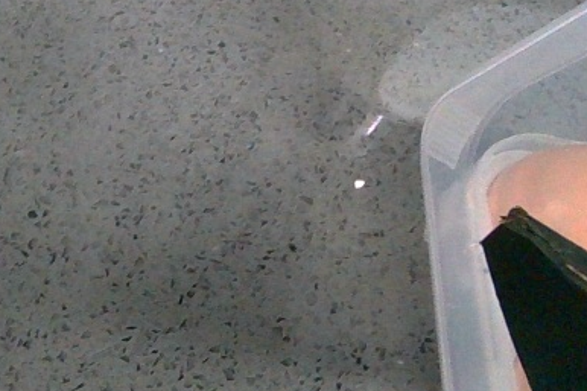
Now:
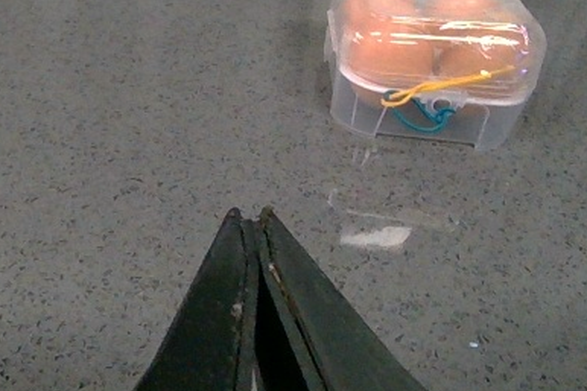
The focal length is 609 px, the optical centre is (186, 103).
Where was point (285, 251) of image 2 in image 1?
on the gripper
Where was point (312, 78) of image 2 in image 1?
[403, 307]
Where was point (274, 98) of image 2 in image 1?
[331, 389]
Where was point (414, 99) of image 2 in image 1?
out of view
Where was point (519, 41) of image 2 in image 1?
out of view
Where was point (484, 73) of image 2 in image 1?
out of view
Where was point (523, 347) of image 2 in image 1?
out of view
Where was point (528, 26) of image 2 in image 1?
out of view
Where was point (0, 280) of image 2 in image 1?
out of view
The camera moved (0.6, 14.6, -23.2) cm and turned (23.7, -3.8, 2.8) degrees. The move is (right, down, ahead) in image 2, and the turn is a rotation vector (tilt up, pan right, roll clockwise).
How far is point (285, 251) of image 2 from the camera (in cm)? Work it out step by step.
Same point in image 1: it moves with the camera, so can't triangulate
Estimated depth: about 8.7 cm
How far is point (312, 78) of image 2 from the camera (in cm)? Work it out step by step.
Same point in image 1: (403, 307)
Lens distortion: small
Without the rotation = (403, 307) rotated by (-23.7, 3.8, -2.8) degrees = (540, 652)
Disparity in y = 652 - 78 = 574 px
Pixels from centre = 652 - 103 = 549 px
Depth = (focal length * move down - pixels from centre * move ahead) / disparity = (609 * 14.6 - 549 * (-23.2)) / 574 = (8891.4 - (-12736.8)) / 574 = 21628.2 / 574 = 37.7 cm
